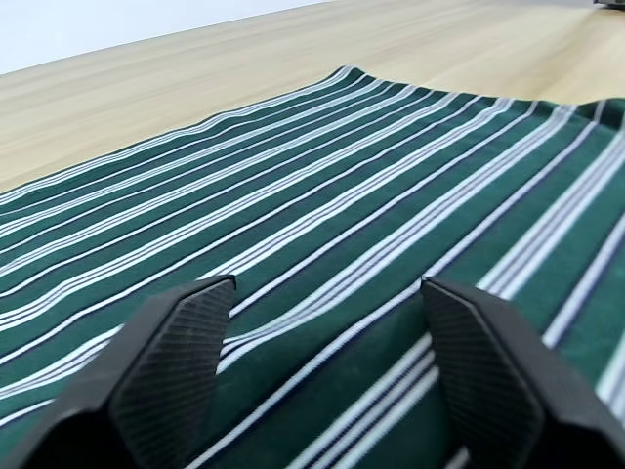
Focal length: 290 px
In this picture, how far from the camera is pixel (270, 440)? Use mm.
75 mm
In this picture, how far from the camera is pixel (297, 30)? Use mm.
471 mm
In this picture, how far from the camera is pixel (330, 368)? Use mm.
85 mm
In this picture, how far from the camera is pixel (298, 115)? Use mm.
240 mm
In this picture, how far from the camera is pixel (241, 354)? Use mm.
91 mm
